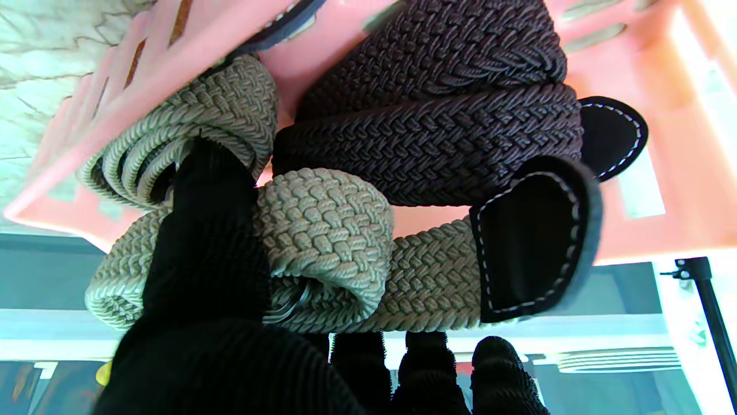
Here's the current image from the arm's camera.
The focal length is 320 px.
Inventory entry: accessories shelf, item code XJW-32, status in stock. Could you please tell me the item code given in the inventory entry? XJW-32
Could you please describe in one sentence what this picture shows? Black ribbed gripper fingers are reaching toward rolled-up woven belts, some beige and some dark, in a pink plastic basket.
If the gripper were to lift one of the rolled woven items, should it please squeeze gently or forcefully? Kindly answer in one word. Gently
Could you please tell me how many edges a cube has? 12 edges
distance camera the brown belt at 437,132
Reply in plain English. It's 9.6 cm away.
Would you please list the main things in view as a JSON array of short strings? ["beige braided belt", "dark braided belt", "black stitched tip", "pink plastic basket", "black ribbed fingers"]
